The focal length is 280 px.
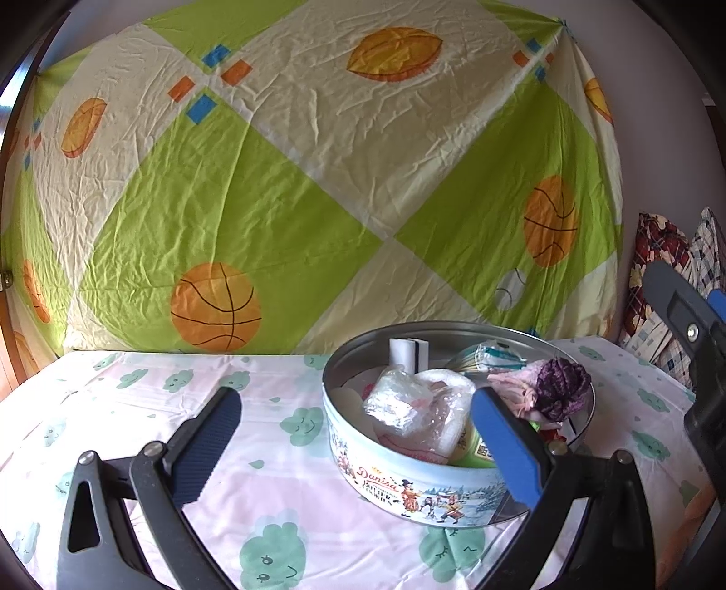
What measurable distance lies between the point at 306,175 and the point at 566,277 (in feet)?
1.537

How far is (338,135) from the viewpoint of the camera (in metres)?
0.301

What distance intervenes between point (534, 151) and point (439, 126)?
18.6cm

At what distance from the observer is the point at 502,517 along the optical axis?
132mm

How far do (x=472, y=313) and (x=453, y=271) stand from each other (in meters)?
0.077

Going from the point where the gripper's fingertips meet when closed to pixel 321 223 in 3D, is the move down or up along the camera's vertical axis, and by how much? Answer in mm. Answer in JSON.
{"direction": "up", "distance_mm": 145}

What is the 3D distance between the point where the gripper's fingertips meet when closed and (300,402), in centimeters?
20.1

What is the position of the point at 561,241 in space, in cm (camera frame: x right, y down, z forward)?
(36.6, -12.2, 37.9)

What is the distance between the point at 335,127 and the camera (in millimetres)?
298

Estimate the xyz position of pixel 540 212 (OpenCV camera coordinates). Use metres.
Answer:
(0.308, -0.162, 0.363)

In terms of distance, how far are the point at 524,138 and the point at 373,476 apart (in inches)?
19.86

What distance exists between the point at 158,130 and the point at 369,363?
0.458m

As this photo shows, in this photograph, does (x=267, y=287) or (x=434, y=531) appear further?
(x=267, y=287)

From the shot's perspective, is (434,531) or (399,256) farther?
(399,256)

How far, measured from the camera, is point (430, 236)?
37.4cm

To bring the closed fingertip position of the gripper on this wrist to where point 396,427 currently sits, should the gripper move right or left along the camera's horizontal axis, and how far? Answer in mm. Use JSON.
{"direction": "right", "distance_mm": 31}

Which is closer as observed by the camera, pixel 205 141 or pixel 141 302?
pixel 205 141

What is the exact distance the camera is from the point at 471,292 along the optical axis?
409 mm

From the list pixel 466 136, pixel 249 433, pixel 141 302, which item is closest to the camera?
pixel 249 433

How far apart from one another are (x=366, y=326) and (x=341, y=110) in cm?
31.1

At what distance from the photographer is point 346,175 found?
0.321m

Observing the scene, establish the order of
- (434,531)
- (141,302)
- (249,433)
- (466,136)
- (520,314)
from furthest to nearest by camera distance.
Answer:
(520,314)
(141,302)
(466,136)
(249,433)
(434,531)

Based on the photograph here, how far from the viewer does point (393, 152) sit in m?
0.318

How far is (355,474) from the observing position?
180 millimetres

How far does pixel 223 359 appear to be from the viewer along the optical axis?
0.396 m

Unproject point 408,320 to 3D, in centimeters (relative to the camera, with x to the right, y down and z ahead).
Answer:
(8.2, 1.6, 41.9)

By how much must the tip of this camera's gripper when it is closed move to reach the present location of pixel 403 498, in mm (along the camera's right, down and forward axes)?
(32, 88, 19)
